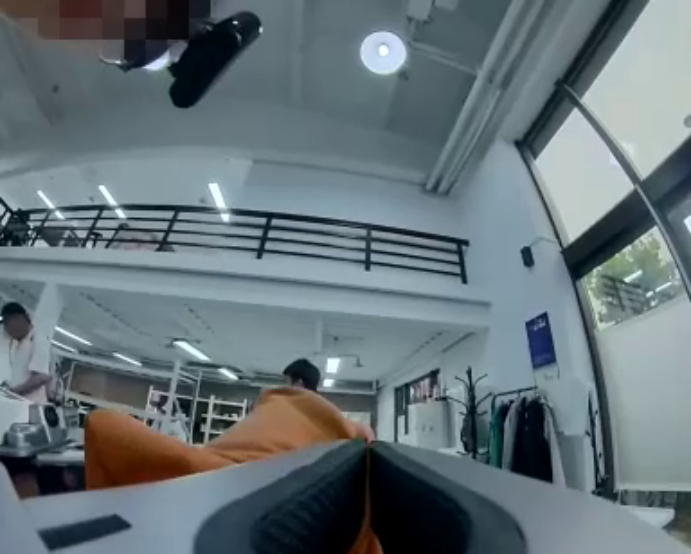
Operator: Which sits further from the lens, the surface at (166, 263) or the surface at (418, 90)?
Robot: surface at (418, 90)
Operator: How far away from the viewer does the surface at (499, 191) sit in metres? Number only.
Robot: 2.88
Operator: Which is closer to the camera if you compare the surface at (150, 223) and the surface at (531, 351)?
Robot: surface at (531, 351)
Operator: Can you tell how far the surface at (234, 385) is from the camera in metres? Number only.
Robot: 6.20
Operator: What's the as-the-crow-flies distance from the surface at (610, 173) to the surface at (531, 351) in metres? Number only.
Robot: 1.71
Operator: What is the depth value of the surface at (610, 173) in metres? Number only.
Robot: 1.61
Operator: Between the surface at (150, 223) and the surface at (234, 385), how far is it in metres? Number only.
Robot: 4.45
